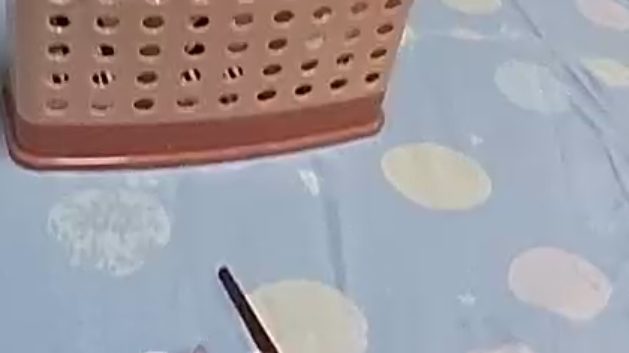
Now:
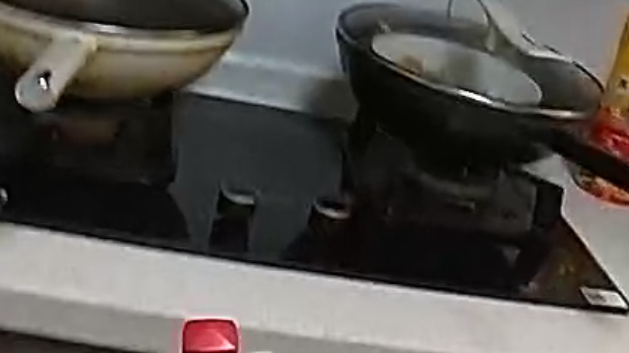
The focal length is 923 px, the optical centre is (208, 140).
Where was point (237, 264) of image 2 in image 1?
out of view
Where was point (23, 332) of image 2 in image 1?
out of view
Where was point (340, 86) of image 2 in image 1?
out of view
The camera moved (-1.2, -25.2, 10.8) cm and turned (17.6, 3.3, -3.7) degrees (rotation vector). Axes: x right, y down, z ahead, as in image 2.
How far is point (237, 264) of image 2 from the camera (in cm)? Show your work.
In image 1: out of view, so can't triangulate
Depth by eye ≈ 84.8 cm
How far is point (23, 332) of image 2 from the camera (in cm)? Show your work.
In image 1: out of view, so can't triangulate
Depth by eye ≈ 75.8 cm
